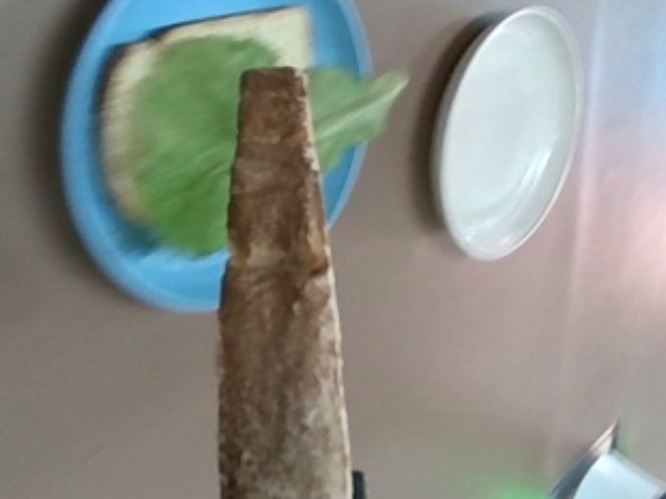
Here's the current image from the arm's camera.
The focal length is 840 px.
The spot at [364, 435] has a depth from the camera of 0.65 m.
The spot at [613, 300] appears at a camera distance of 0.98 m.
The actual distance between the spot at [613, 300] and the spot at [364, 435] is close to 0.46 m.
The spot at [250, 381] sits 0.12 m from the camera.
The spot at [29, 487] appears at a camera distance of 0.43 m.
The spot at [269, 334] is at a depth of 0.12 m.
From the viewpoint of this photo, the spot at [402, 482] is 0.72 m away.
